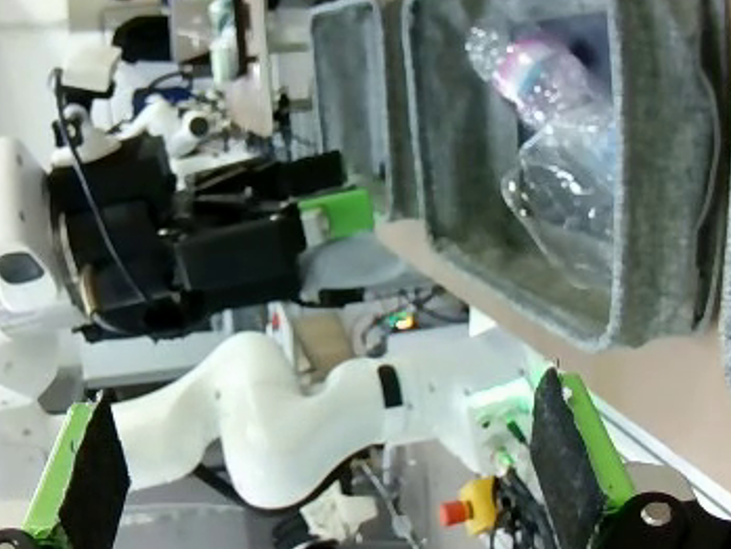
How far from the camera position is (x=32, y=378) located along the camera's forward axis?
457mm

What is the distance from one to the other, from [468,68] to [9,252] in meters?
0.41

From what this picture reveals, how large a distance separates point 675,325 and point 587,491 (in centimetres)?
33.1

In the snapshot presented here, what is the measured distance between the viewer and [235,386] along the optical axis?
88.1cm

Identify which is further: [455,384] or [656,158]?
[455,384]

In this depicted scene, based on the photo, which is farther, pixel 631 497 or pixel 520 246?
pixel 520 246

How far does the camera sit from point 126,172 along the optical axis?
38.5 centimetres

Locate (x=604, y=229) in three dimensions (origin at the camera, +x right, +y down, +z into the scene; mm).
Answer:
(165, -29, 512)

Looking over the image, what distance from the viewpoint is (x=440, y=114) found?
0.62 meters

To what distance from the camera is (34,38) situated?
5404 mm

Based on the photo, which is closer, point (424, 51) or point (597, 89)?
point (597, 89)

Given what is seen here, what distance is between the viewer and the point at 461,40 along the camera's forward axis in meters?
0.62

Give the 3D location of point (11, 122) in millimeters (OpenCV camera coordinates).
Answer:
(-2768, -1162, 5492)

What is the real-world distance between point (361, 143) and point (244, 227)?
0.61 metres

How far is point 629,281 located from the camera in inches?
15.11

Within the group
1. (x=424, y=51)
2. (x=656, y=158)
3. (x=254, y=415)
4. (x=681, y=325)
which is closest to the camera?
(x=656, y=158)

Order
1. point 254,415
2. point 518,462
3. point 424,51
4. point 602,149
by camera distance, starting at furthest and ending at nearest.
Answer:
point 518,462 → point 254,415 → point 424,51 → point 602,149

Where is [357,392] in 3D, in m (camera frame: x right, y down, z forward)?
(-0.009, 0.143, 0.921)

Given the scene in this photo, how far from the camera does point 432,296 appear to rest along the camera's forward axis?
2755 mm

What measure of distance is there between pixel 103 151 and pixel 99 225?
0.04 metres

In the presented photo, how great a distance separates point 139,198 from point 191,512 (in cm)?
440.8

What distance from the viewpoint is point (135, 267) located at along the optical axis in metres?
0.39

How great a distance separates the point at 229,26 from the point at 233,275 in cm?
213.4
